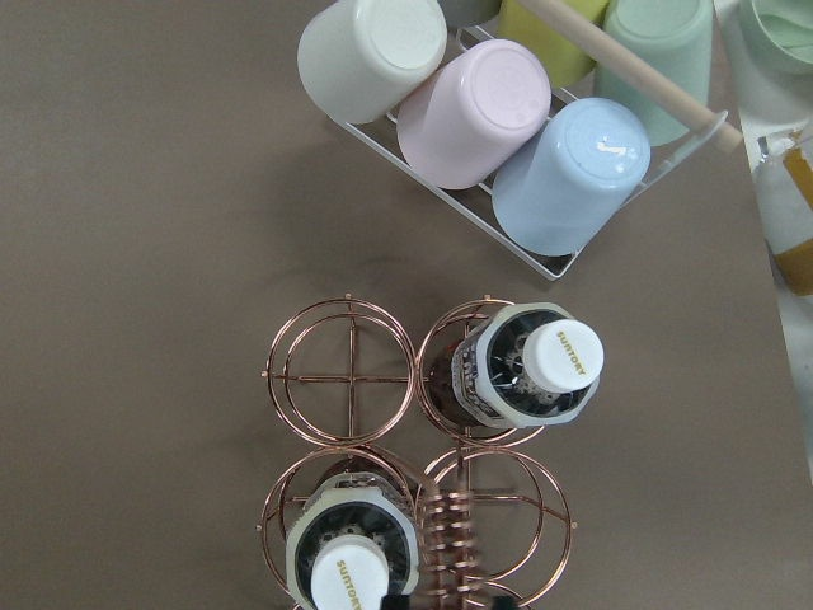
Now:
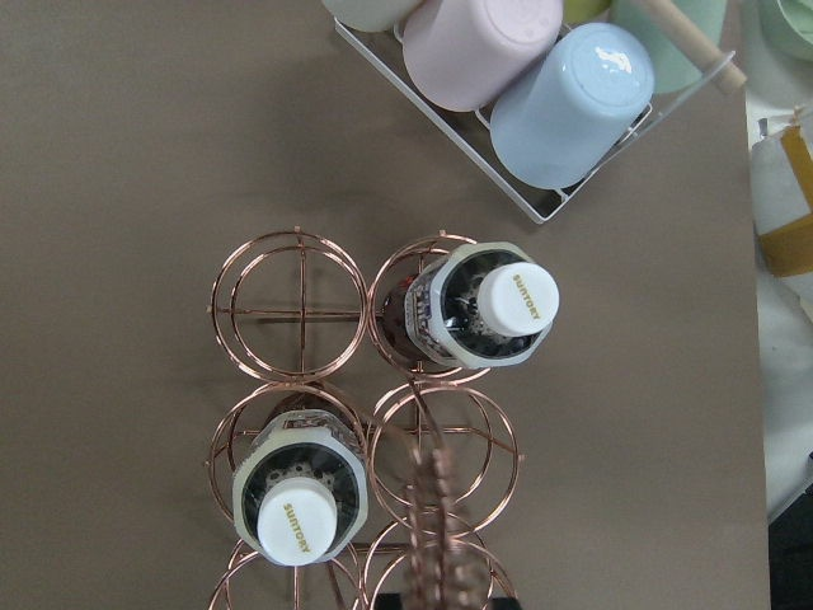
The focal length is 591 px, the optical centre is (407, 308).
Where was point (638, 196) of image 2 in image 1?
[648, 238]
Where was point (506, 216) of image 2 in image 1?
[519, 276]
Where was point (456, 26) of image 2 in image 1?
[448, 119]
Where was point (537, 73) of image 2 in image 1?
[533, 151]
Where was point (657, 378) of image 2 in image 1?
[692, 418]
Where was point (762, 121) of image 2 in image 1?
[762, 139]
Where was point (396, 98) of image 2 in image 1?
[397, 175]
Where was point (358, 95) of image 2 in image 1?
[359, 178]
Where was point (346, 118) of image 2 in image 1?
[350, 202]
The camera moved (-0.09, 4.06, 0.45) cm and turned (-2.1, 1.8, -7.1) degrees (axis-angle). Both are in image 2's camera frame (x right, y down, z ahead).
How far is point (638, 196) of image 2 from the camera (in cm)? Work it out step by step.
Match in image 1: (648, 238)
Lens distortion: small
With the camera's turn undone = (648, 238) rotated by (2.1, -1.8, 7.1) degrees = (636, 246)
Disparity in y = 246 - 196 = 50 px
Pixels from centre = 246 - 308 = -62 px
Depth = (focal length * move down - pixels from centre * move ahead) / disparity = (591 * 4.06 - (-62) * 0.45) / 50 = (2399.46 - (-27.9)) / 50 = 2427.36 / 50 = 48.5 cm
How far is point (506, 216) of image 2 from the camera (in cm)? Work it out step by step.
Match in image 1: (519, 276)
Lens distortion: small
With the camera's turn undone = (519, 276) rotated by (2.1, -1.8, 7.1) degrees = (505, 267)
Disparity in y = 267 - 216 = 51 px
Pixels from centre = 267 - 308 = -41 px
Depth = (focal length * move down - pixels from centre * move ahead) / disparity = (591 * 4.06 - (-41) * 0.45) / 51 = (2399.46 - (-18.45)) / 51 = 2417.91 / 51 = 47.4 cm
